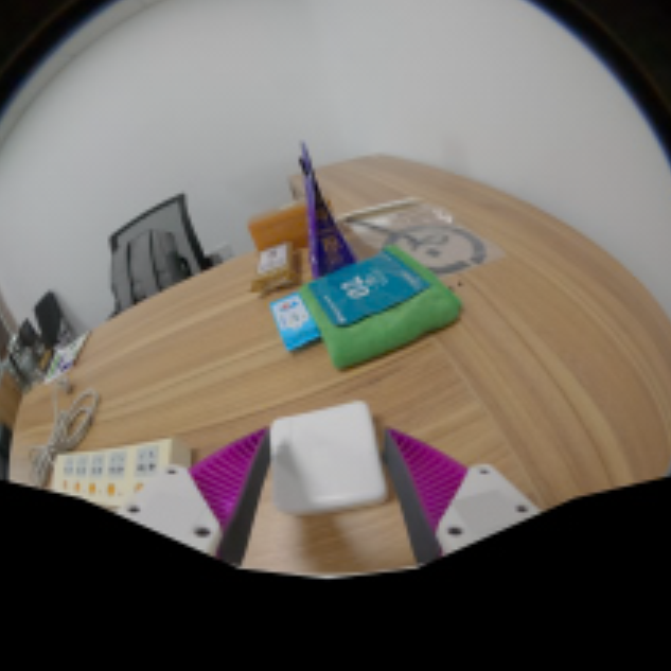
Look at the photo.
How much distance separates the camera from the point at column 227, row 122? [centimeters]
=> 105.2
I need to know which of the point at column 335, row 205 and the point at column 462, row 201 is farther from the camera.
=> point at column 335, row 205
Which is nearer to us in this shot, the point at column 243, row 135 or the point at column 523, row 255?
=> point at column 523, row 255
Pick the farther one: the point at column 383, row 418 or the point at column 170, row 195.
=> point at column 170, row 195
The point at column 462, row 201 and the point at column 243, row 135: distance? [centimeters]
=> 125.1
